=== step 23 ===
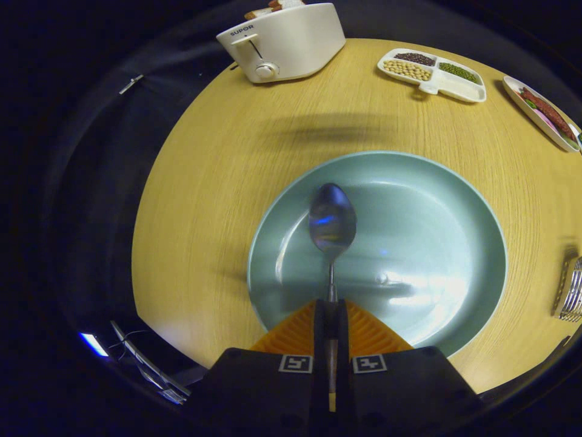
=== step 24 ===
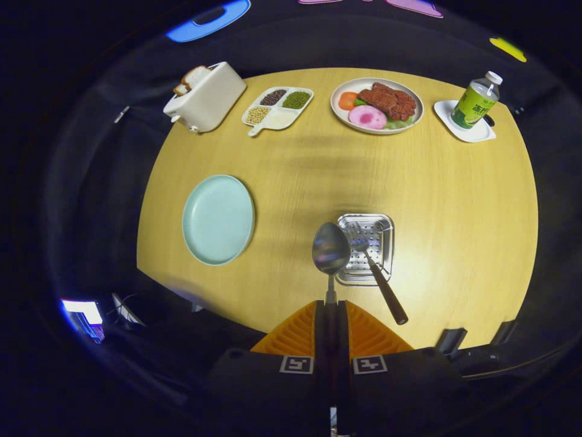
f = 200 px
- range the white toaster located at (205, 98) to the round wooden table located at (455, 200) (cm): 62.3
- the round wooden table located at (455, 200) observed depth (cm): 26.1
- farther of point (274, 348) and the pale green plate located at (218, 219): pale green plate located at (218, 219)
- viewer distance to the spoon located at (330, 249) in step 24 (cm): 15.7
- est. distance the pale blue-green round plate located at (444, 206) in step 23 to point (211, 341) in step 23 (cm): 31.4
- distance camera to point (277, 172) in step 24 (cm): 39.3
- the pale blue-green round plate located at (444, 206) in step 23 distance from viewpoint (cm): 12.7
